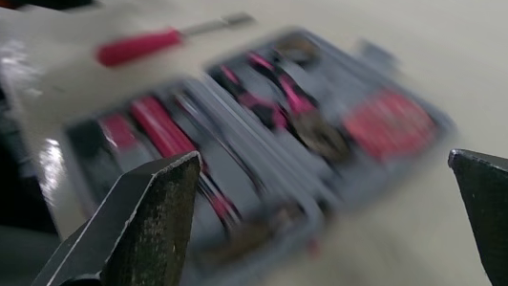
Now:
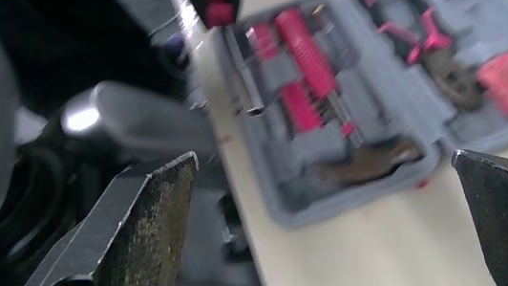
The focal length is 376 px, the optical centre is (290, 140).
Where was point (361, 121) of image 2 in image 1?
[235, 198]
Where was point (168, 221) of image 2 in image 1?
on the gripper
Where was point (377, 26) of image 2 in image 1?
[239, 103]
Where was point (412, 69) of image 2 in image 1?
[282, 136]
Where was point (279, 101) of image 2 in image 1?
hidden
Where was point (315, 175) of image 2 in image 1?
[189, 270]
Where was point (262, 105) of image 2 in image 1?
hidden
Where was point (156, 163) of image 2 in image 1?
on the gripper
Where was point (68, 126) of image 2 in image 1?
out of view
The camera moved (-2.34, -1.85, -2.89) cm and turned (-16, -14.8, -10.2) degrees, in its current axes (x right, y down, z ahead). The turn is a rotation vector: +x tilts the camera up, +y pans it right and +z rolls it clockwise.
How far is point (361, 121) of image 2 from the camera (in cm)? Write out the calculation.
Match in image 1: (235, 198)
Lens distortion: small
Corrected for the turn = (235, 198) rotated by (16, 14.8, 10.2) degrees = (333, 90)
Disparity in y = 90 - 121 = -31 px
Pixels from centre = 90 - 140 = -50 px
Depth = (focal length × move down - pixels from centre × move ahead) / disparity = (376 × (-1.85) - (-50) × (-2.89)) / (-31) = (-695.6 - 144.5) / (-31) = -840.1 / (-31) = 27.1 cm
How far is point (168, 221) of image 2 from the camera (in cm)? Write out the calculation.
Match in image 1: it moves with the camera, so can't triangulate
Depth by eye ≈ 8.0 cm
